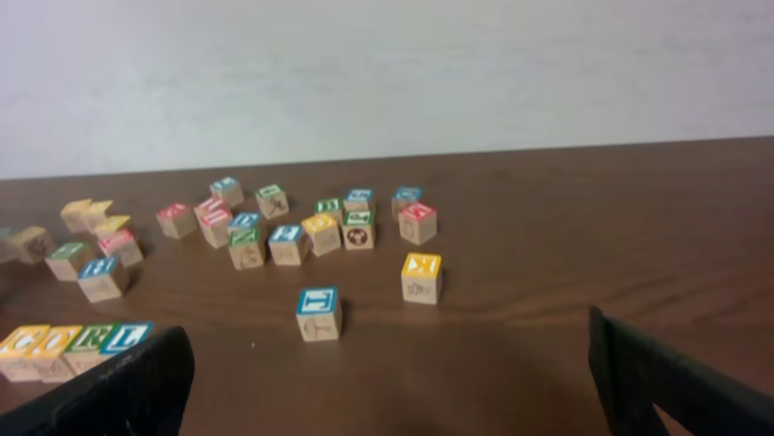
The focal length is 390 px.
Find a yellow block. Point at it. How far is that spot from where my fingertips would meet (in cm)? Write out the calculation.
Where the fingertips would meet: pixel (382, 360), depth ≈ 9.5 cm
Yellow block: pixel (423, 264), depth ≈ 33.5 cm
Forward = object depth - fingertip depth = 33.5 - 9.5 = 24.0 cm
Right of the fingertips ≈ 3.5 cm
Down from the fingertips ≈ 0.6 cm
Straight-line distance = sqrt(forward^2 + right^2 + down^2) = sqrt(24.0^2 + 3.5^2 + 0.6^2) = 24.3 cm
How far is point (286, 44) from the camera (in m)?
0.55
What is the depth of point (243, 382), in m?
0.29
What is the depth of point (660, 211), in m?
0.42
